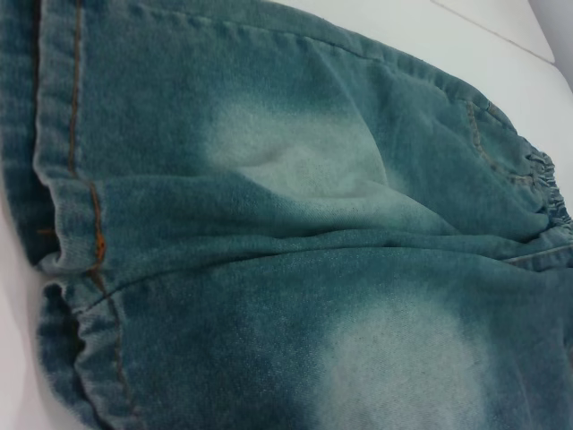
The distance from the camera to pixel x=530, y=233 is 44.6 centimetres.
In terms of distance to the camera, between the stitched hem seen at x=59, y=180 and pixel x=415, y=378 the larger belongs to pixel x=415, y=378.
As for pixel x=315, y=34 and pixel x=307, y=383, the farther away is pixel x=315, y=34.
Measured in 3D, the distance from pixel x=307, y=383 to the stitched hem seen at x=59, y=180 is 13.0 centimetres.
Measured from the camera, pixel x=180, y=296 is 21.7 centimetres away.
